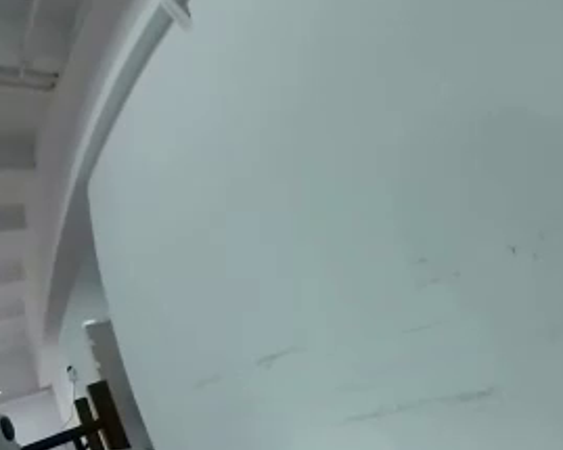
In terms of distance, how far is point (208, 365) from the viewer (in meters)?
0.818

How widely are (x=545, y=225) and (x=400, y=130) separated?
248 mm

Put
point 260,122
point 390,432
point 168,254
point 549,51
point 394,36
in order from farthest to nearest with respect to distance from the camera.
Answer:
point 168,254 → point 260,122 → point 394,36 → point 390,432 → point 549,51

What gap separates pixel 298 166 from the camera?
0.602 meters

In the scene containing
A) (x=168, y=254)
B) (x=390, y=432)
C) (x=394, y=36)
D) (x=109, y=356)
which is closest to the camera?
(x=390, y=432)

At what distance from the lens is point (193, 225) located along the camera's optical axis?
86.0 cm

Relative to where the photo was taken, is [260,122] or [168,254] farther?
[168,254]

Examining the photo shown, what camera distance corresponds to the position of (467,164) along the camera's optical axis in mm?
383

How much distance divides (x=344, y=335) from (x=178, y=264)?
57.9cm

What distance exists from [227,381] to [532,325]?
710 mm

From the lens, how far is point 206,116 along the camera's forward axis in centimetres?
84.4

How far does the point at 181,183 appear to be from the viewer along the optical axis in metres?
0.919

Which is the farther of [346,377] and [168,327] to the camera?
[168,327]

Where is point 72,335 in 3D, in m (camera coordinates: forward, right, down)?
(2.875, -2.126, 0.963)

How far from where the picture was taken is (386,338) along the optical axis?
1.473 feet

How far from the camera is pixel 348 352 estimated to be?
1.633 ft

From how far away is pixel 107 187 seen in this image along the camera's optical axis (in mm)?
1433

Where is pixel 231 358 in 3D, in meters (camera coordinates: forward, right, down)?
(0.738, -0.134, 0.320)

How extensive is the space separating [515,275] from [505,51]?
0.310 m

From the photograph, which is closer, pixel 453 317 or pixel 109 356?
pixel 453 317

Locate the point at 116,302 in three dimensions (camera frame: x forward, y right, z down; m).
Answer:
(1.365, -0.747, 0.309)

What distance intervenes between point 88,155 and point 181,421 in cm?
129.0

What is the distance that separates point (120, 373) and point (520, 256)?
9.935 feet
